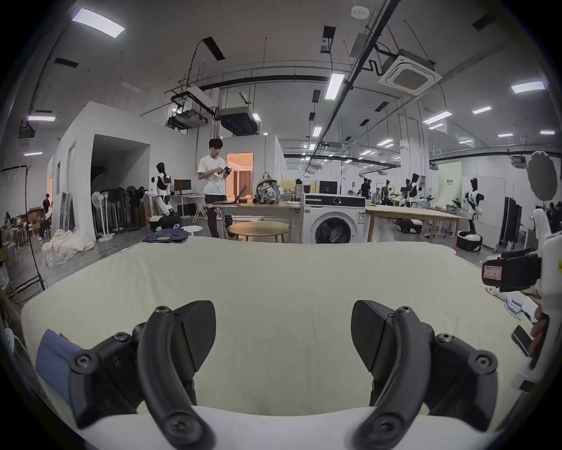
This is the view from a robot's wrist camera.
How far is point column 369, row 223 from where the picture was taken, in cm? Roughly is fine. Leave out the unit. 154
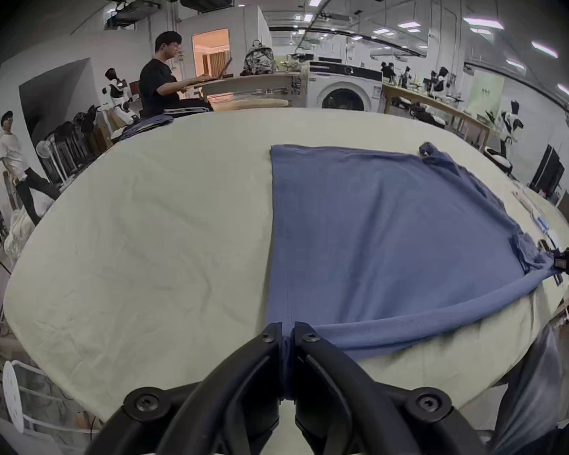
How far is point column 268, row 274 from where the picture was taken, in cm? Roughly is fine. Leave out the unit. 22
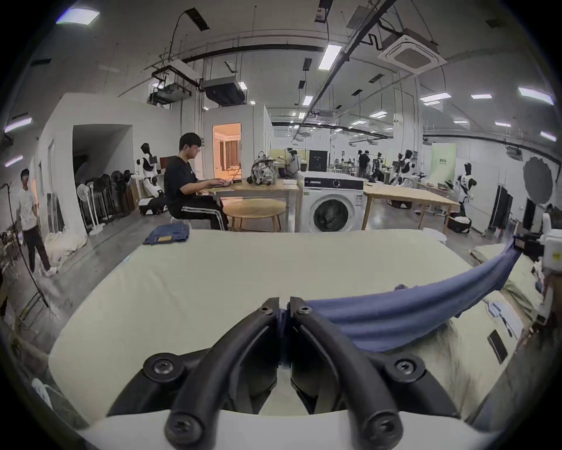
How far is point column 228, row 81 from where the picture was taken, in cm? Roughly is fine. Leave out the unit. 348
